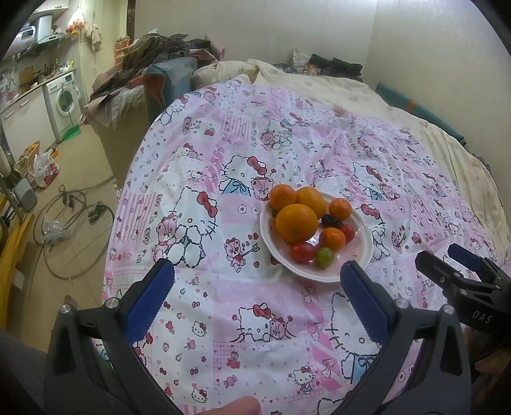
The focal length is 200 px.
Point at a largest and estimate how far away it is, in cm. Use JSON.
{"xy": [296, 222], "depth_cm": 27.5}
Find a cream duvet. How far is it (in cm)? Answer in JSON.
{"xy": [351, 89], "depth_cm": 107.3}
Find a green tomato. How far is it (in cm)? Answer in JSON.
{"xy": [324, 257], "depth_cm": 26.7}
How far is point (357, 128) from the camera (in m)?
0.567
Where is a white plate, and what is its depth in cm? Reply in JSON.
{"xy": [361, 252], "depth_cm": 28.9}
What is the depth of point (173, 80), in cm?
39.7
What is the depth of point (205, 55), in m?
0.707
